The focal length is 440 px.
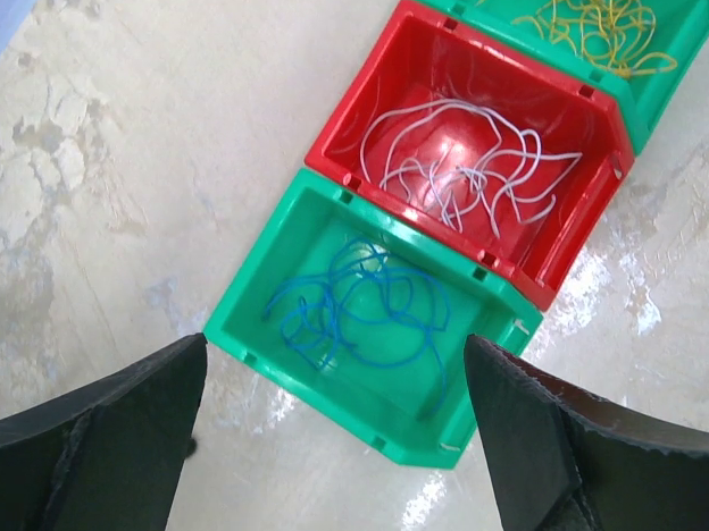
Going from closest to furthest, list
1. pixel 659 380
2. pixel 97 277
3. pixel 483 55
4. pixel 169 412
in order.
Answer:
1. pixel 169 412
2. pixel 483 55
3. pixel 659 380
4. pixel 97 277

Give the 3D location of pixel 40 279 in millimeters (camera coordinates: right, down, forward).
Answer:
(-263, 12, 368)

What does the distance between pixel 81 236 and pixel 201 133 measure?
0.435ft

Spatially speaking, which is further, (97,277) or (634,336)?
(97,277)

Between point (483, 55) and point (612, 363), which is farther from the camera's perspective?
point (612, 363)

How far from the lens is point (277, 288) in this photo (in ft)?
1.05

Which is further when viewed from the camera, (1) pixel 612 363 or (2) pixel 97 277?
(2) pixel 97 277

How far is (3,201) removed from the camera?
1.239ft

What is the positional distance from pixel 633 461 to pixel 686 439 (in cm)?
1.1

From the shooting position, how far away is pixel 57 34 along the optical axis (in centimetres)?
38.4

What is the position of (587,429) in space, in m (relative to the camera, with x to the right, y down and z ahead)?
(0.038, 0.027, 0.071)

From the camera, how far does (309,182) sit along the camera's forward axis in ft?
0.87

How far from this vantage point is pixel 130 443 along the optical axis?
0.10 m

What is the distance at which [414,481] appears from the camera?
1.058 feet

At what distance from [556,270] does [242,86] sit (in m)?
0.28

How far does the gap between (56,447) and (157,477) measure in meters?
0.04

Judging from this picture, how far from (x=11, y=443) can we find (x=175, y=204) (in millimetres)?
318

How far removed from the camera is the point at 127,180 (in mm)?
366

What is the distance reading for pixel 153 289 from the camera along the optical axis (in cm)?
35.6

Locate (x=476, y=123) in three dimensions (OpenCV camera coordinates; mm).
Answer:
(92, -107, 333)

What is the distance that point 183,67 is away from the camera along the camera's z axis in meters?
0.37

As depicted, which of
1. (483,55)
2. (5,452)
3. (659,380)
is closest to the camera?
(5,452)
